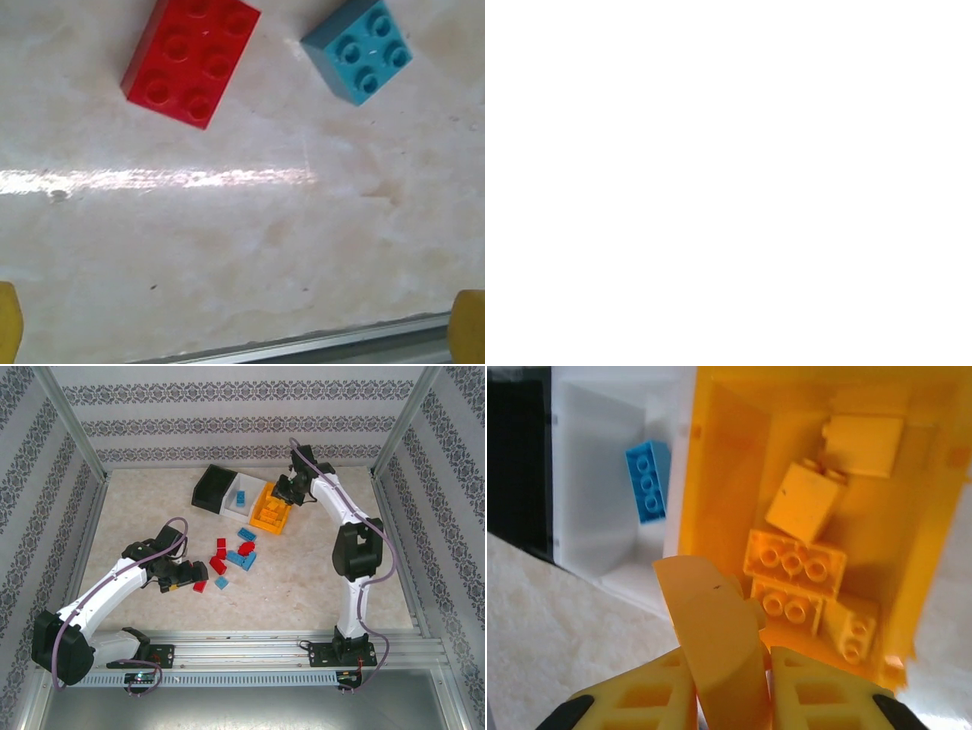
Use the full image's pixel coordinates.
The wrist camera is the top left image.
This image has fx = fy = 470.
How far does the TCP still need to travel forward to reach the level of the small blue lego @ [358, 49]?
Around 11.0 cm.
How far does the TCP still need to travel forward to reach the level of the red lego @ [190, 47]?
Around 8.7 cm.
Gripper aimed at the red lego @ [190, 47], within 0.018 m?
No.
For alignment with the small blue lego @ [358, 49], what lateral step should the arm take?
4.7 cm to the right.
